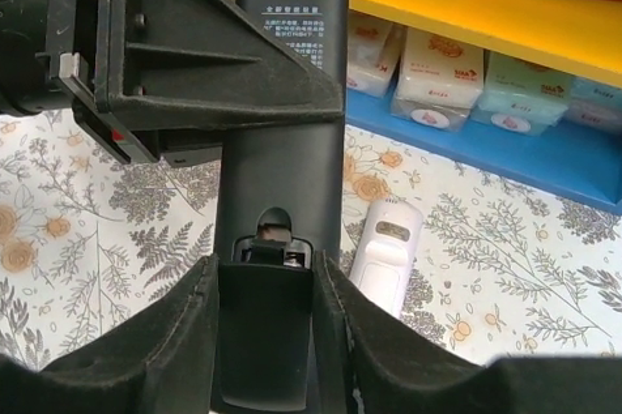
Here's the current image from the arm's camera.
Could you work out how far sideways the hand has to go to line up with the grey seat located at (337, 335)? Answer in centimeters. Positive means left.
Not in frame
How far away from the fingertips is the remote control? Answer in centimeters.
4.0
